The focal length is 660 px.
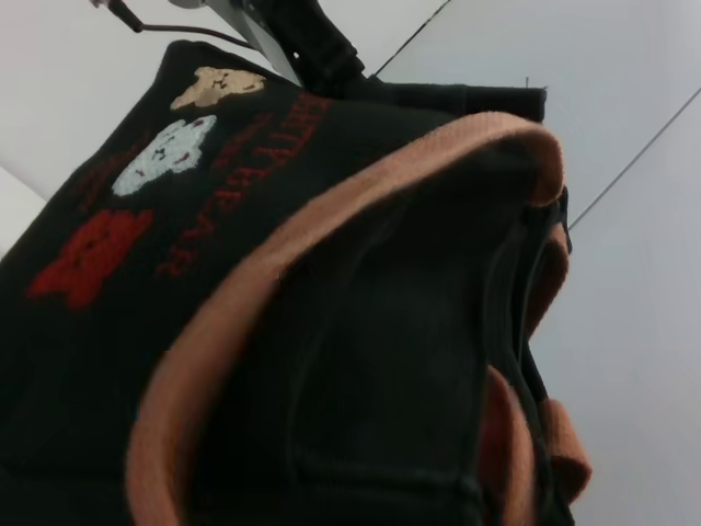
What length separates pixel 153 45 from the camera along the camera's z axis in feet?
2.579

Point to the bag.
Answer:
[363, 361]

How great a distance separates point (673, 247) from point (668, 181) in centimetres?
7.5

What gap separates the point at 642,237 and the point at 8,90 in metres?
0.676

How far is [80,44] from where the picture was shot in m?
0.747

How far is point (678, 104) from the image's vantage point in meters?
0.681

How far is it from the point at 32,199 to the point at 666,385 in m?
0.681

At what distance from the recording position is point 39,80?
74.3cm

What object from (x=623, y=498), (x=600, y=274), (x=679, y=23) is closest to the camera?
(x=623, y=498)

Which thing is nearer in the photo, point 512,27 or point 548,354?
point 548,354

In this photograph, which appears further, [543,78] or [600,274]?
[543,78]

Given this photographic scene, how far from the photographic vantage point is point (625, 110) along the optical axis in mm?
707

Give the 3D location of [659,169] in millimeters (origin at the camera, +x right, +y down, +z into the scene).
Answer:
(293, -92, 650)

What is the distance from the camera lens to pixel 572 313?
60.9 centimetres

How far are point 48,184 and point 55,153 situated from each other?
39 mm

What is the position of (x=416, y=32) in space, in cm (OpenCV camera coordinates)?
(8.2, -32.3, 92.9)

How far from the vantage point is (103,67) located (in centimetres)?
77.1

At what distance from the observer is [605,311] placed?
23.49 inches
